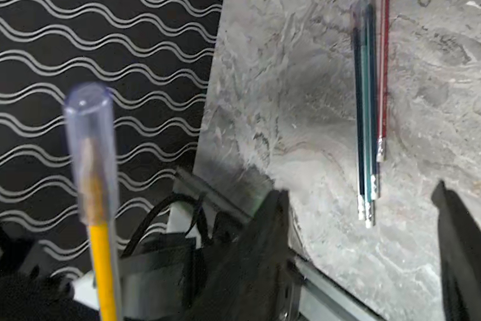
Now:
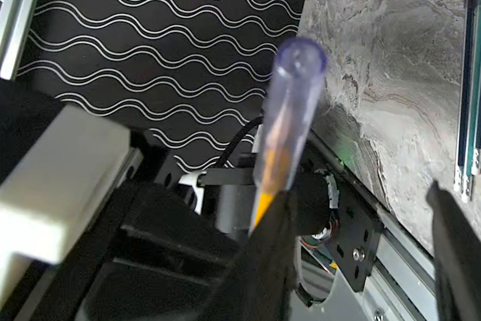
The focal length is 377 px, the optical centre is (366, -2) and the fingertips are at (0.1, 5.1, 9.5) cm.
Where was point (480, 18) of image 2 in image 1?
[364, 57]
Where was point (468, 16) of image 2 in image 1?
[355, 56]
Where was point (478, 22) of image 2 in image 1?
[363, 61]
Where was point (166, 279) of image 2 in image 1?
out of view
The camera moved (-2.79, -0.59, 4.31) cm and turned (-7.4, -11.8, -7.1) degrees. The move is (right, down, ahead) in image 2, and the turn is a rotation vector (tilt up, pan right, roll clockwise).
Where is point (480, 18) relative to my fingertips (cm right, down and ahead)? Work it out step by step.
Same point in image 1: (364, 57)
Lens distortion: small
With the camera's turn undone = (364, 57) rotated by (7.4, 11.8, 7.1) degrees = (438, 13)
Disparity in x = 438 - 480 = -42 px
Pixels from centre = 438 - 366 = 72 px
Depth = (focal length × move right - pixels from centre × move ahead) / disparity = (377 × (-2.79) - 72 × 4.31) / (-42) = (-1051.83 - 310.32) / (-42) = -1362.15 / (-42) = 32.4 cm
Right of the camera = (x - centre x) × depth / focal length = (480 - 366) × 32.4 / 377 = 9.8 cm
Down from the camera = (y - centre y) × depth / focal length = (18 - (-2)) × 32.4 / 377 = 1.7 cm
From the fingertips = (right, down, depth) - fingertips = (9.8, 1.7, 32.4) - (0.1, 5.1, 9.5) = (9.7, -3.4, 22.9) cm
Between the fingers? no
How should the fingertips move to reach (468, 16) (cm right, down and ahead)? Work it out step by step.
Same point in image 1: (355, 56)
Lens distortion: small
With the camera's turn undone = (355, 56) rotated by (7.4, 11.8, 7.1) degrees = (429, 10)
Disparity in x = 429 - 468 = -39 px
Pixels from centre = 429 - 366 = 63 px
Depth = (focal length × move right - pixels from centre × move ahead) / disparity = (377 × (-2.79) - 63 × 4.31) / (-39) = (-1051.83 - 271.53) / (-39) = -1323.36 / (-39) = 33.9 cm
Right of the camera = (x - centre x) × depth / focal length = (468 - 366) × 33.9 / 377 = 9.2 cm
Down from the camera = (y - centre y) × depth / focal length = (16 - (-2)) × 33.9 / 377 = 1.6 cm
From the fingertips = (right, down, depth) - fingertips = (9.2, 1.6, 33.9) - (0.1, 5.1, 9.5) = (9.1, -3.5, 24.4) cm
Between the fingers? no
